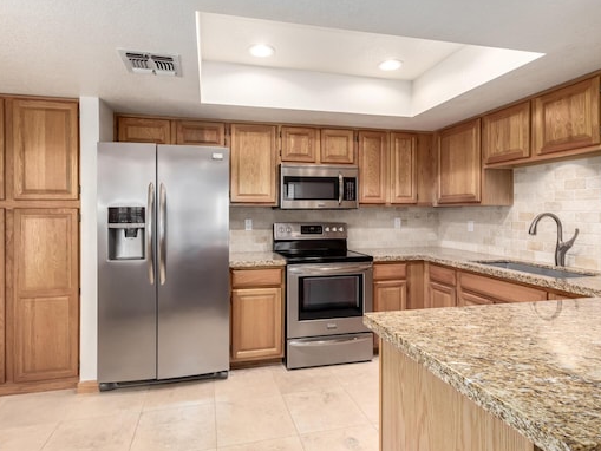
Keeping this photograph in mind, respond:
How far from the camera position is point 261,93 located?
9.15ft

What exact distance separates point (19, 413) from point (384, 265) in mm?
2854

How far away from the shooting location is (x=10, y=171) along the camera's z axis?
248cm

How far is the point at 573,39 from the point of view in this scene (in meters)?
1.79

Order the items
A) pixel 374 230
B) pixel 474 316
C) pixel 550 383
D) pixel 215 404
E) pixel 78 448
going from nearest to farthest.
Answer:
pixel 550 383 → pixel 474 316 → pixel 78 448 → pixel 215 404 → pixel 374 230

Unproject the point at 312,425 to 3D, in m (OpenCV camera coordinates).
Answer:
(0.07, 1.20, 2.17)

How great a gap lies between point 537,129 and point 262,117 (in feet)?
6.83

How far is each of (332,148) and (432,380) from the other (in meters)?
2.66

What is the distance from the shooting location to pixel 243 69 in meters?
2.76

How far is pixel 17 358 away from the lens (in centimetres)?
250

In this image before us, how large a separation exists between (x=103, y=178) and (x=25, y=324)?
1189 millimetres

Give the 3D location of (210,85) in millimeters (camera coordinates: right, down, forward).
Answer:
(-685, -1067, 2684)

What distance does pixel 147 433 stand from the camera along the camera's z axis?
2.07 m

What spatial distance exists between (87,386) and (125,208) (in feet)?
4.29

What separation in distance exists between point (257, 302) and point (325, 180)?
1263 mm

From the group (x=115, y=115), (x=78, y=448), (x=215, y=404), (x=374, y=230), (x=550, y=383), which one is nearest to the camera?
(x=550, y=383)

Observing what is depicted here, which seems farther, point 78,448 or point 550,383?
point 78,448

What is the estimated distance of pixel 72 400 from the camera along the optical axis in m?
2.43

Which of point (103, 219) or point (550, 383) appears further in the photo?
point (103, 219)

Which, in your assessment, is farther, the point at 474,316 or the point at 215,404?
the point at 215,404

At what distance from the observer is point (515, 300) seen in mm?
2330

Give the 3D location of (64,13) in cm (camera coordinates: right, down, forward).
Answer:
(-101, -90, 148)

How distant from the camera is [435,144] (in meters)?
3.66
